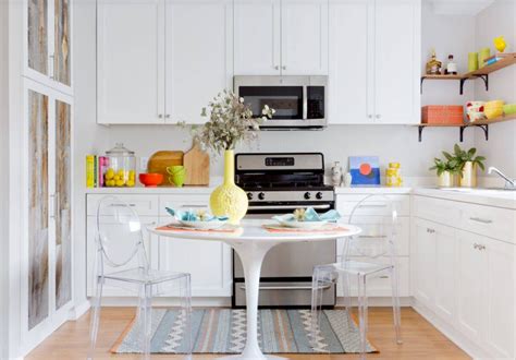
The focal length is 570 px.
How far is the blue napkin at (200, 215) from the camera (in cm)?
275.0
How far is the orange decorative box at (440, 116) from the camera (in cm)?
466.8
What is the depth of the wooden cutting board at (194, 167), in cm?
468.8
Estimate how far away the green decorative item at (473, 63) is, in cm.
459.8
